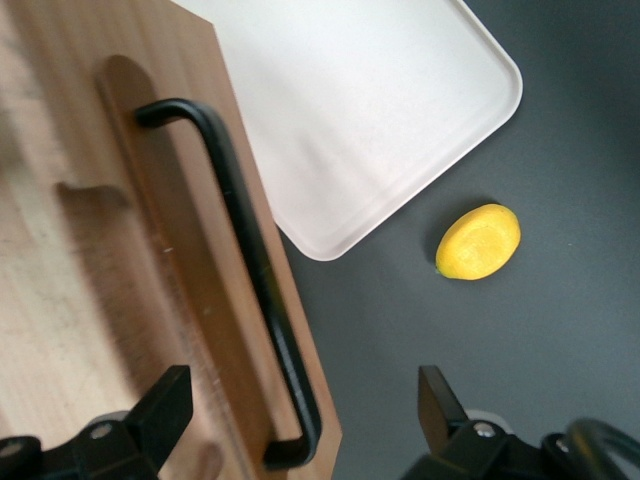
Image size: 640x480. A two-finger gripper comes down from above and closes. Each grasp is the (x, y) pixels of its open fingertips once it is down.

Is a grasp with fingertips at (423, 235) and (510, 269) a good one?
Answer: Yes

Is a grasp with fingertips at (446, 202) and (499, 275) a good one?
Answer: Yes

